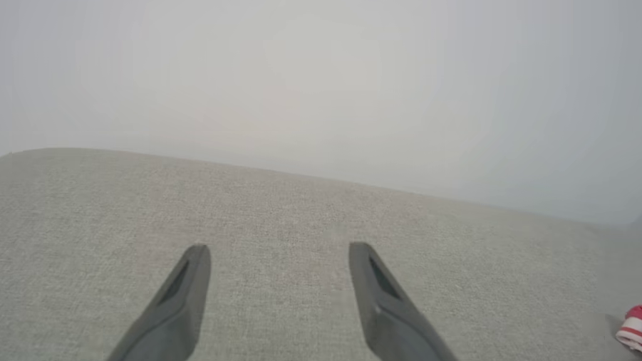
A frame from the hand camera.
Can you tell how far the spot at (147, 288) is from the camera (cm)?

about 21.2 cm

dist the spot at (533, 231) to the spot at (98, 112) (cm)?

about 60.1 cm

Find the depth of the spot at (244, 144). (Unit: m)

about 0.565 m

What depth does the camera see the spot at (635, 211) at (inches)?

about 27.3 in

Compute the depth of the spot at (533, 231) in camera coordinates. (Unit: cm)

about 36.4 cm

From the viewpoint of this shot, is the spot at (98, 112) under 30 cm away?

no

